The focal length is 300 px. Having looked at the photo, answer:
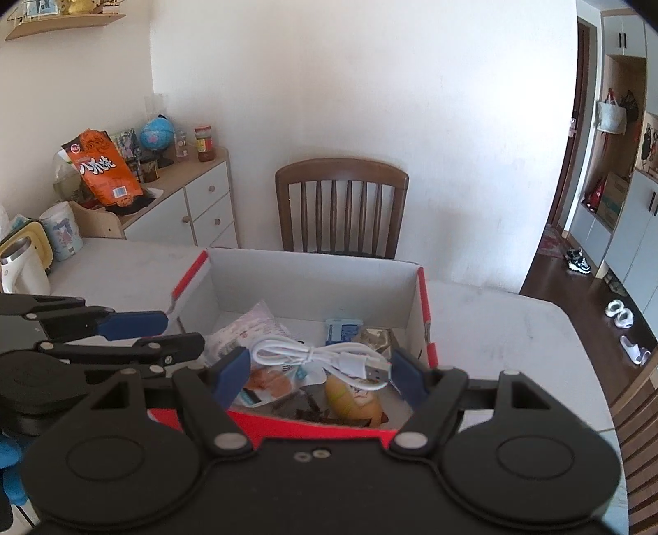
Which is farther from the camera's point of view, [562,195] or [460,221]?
[562,195]

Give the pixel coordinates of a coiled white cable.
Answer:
[324, 358]

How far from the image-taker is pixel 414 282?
0.363 m

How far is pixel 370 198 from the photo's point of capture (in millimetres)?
1066

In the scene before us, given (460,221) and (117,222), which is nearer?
(117,222)

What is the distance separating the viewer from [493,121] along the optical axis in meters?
0.816

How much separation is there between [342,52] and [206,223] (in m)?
0.762

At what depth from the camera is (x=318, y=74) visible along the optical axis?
33.96 inches

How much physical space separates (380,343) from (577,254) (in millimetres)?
2558

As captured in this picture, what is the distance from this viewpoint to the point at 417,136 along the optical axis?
925 millimetres

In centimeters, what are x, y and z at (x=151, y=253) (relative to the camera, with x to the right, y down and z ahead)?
(-36.3, -6.0, 58.4)

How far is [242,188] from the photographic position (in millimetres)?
1186

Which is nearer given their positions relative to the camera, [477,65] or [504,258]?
[477,65]

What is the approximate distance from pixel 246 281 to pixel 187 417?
34.6 centimetres

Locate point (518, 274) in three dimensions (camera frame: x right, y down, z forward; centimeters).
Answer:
(85.5, -2.9, 113.4)

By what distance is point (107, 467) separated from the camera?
4.0cm

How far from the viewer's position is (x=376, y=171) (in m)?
0.974

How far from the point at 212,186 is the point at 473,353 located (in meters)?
0.982
